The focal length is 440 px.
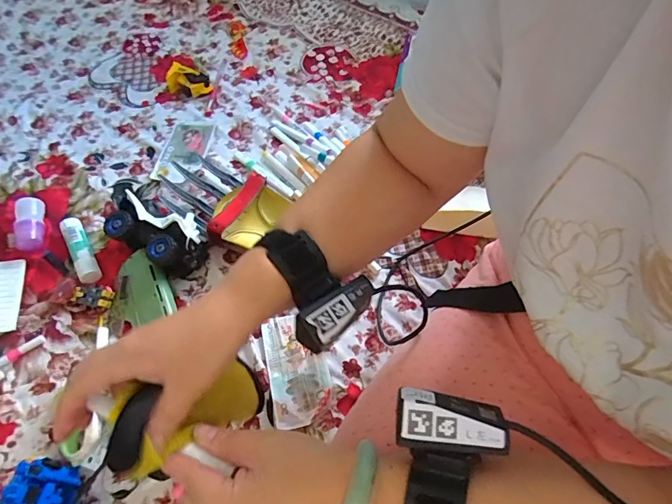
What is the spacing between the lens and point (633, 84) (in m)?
0.190

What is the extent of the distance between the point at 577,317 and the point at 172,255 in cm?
41.7

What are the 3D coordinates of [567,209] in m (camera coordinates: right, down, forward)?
(0.133, -0.024, 0.250)

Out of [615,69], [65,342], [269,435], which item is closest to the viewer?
[615,69]

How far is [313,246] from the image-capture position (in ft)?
1.095

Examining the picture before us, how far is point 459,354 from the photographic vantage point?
1.267 ft

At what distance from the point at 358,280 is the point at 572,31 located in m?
0.215

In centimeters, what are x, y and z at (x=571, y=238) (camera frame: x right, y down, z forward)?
(14.0, -0.8, 25.9)

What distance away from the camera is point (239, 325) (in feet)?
1.032

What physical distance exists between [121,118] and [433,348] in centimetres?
62.1

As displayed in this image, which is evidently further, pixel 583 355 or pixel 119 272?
pixel 119 272

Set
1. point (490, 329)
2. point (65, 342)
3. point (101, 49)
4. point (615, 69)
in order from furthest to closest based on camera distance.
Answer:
point (101, 49), point (65, 342), point (490, 329), point (615, 69)

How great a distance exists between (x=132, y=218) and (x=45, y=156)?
0.268m

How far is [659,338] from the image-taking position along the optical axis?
24.5 centimetres

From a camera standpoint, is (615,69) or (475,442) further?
(475,442)

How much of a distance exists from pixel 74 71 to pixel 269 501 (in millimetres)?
840

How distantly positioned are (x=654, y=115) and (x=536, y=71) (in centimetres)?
5.9

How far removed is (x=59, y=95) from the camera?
0.757 metres

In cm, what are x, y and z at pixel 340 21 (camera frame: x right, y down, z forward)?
(1.0, -46.0, 87.2)

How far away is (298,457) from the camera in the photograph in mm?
293

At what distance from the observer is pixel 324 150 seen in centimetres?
64.2

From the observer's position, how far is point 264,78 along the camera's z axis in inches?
30.26

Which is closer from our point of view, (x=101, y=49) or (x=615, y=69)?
(x=615, y=69)
